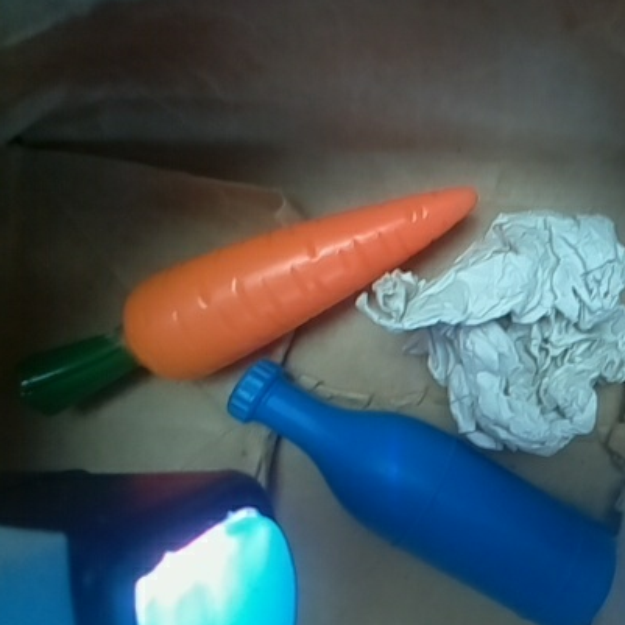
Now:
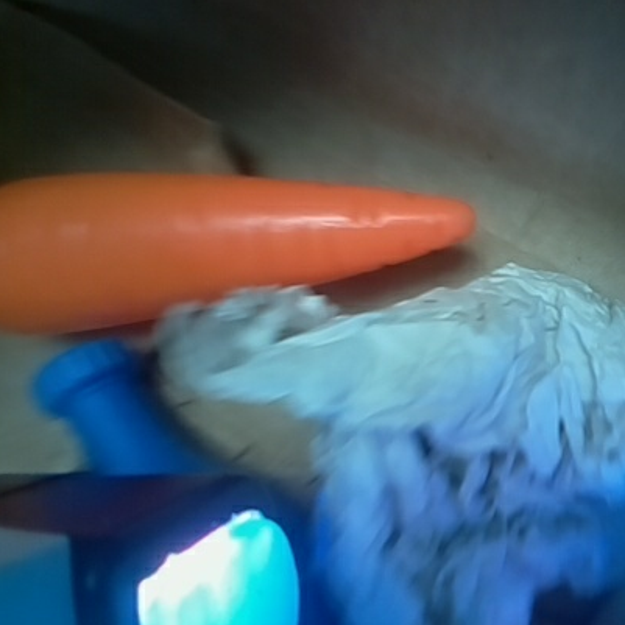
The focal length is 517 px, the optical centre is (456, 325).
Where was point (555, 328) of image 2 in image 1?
[549, 240]
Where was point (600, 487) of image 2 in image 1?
[605, 312]
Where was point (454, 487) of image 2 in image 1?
[527, 347]
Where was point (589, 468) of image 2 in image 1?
[596, 305]
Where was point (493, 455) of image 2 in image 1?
[541, 320]
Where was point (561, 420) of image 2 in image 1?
[573, 287]
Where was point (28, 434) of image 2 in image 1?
[206, 455]
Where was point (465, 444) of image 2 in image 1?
[530, 318]
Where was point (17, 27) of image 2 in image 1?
[55, 165]
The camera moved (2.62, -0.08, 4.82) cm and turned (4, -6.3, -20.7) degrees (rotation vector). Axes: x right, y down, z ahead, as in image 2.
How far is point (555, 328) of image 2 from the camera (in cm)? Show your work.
Same point in image 1: (549, 240)
Lens distortion: small
With the camera's turn undone = (549, 240) rotated by (-4, 6.3, 20.7) degrees = (625, 323)
Shift in x = 625 - 555 = 70 px
Pixels from centre = 625 - 456 = 169 px
Depth = (focal length * move right - pixels from centre * move ahead) / shift = (517 * 2.62 - 169 * 4.82) / 70 = (1354.54 - 814.58) / 70 = 539.96 / 70 = 7.7 cm
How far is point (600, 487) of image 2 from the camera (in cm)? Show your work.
Same point in image 1: (605, 312)
Lens distortion: small
With the camera's turn undone = (605, 312) rotated by (-4, 6.3, 20.7) degrees = (657, 414)
Shift in y = 414 - 487 = -73 px
Pixels from centre = 414 - 325 = 89 px
Depth = (focal length * move down - pixels from centre * move ahead) / shift = (517 * (-0.08) - 89 * 4.82) / (-73) = (-41.36 - 428.98) / (-73) = -470.34 / (-73) = 6.4 cm
